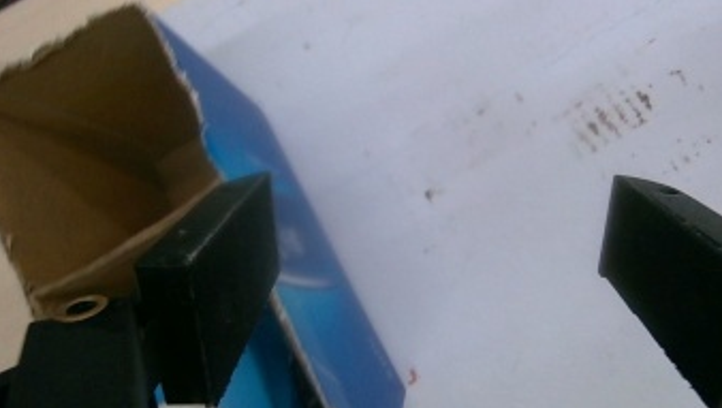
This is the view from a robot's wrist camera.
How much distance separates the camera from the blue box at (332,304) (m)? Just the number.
0.285

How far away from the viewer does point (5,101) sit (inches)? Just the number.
9.3

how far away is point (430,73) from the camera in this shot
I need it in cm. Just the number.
35.9

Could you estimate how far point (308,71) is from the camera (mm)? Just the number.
373

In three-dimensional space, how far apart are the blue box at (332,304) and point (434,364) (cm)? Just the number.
10.9

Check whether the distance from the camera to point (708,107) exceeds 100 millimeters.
yes

